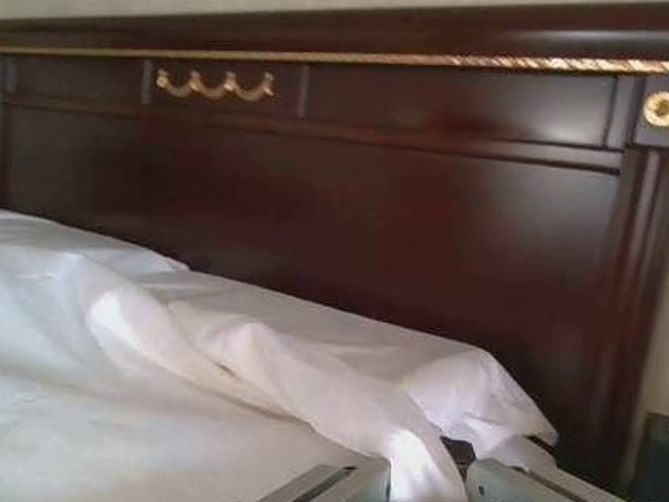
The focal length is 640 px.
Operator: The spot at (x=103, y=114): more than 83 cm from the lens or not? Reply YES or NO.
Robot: YES.
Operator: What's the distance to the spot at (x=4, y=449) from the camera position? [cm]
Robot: 67.5 cm.
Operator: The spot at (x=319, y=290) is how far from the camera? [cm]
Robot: 121.0 cm.
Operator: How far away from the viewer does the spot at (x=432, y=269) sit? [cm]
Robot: 105.9 cm.
